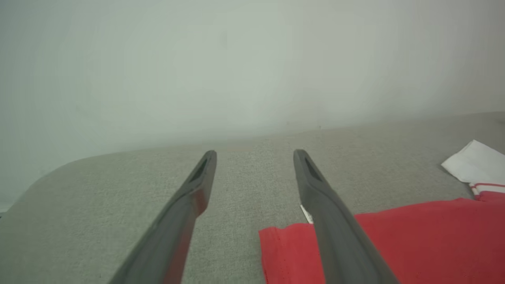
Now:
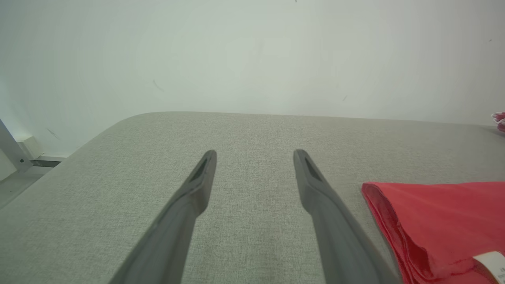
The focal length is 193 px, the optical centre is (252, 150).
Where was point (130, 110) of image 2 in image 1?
[54, 148]
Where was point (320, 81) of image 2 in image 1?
[306, 79]
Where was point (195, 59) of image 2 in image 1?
[129, 68]
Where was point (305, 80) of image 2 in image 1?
[288, 80]
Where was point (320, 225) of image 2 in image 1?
on the gripper
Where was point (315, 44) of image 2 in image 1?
[297, 31]
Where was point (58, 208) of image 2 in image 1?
out of view
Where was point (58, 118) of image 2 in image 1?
out of view
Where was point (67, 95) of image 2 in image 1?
out of view
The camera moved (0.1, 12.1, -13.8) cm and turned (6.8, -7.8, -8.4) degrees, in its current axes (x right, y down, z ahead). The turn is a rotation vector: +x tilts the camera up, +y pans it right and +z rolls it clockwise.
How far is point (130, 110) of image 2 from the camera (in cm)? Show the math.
In image 1: (54, 148)
Lens distortion: too large to triangulate
Depth by eye: about 63.8 cm
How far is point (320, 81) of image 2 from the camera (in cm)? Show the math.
In image 1: (306, 79)
Lens distortion: small
With the camera's turn undone = (306, 79) rotated by (-6.8, 7.8, 8.4) degrees = (342, 112)
Shift in y = 112 - 81 = 31 px
Pixels from centre = 112 - 150 = -38 px
Depth = (focal length * move down - pixels from centre * move ahead) / shift = (193 * 12.1 - (-38) * (-13.8)) / 31 = (2335.3 - 524.4) / 31 = 1810.9 / 31 = 58.4 cm
